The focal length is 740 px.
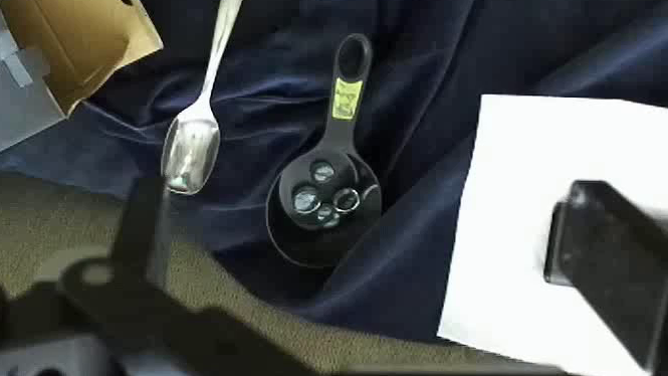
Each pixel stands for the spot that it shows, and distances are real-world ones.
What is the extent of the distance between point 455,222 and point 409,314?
7.6cm

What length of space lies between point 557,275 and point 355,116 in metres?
0.16

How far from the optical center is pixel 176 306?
0.10m

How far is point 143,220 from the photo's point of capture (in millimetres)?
132

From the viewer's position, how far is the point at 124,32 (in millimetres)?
494

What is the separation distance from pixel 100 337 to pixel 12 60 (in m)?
0.38

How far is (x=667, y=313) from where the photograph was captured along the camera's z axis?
5.34 inches

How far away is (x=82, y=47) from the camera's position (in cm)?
49.7

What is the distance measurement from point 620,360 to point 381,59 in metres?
0.24

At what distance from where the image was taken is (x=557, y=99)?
1.557 feet

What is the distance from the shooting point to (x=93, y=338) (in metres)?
0.10

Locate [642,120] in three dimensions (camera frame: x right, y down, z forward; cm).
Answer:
(18.2, -4.2, 47.3)

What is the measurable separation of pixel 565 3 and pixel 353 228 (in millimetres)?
202

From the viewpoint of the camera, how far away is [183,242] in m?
0.57

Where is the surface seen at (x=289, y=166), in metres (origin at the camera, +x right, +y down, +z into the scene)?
(-0.031, -0.015, 0.506)

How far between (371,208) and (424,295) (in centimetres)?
7.0

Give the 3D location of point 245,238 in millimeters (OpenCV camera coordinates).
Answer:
(-67, 38, 551)

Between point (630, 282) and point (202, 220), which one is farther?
point (202, 220)

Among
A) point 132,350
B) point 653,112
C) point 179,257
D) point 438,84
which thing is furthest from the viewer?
point 179,257

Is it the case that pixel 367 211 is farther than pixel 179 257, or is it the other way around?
pixel 179 257

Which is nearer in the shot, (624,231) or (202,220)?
(624,231)

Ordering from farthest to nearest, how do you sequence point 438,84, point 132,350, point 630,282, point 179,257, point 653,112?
point 179,257
point 438,84
point 653,112
point 630,282
point 132,350

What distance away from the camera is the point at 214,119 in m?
0.51
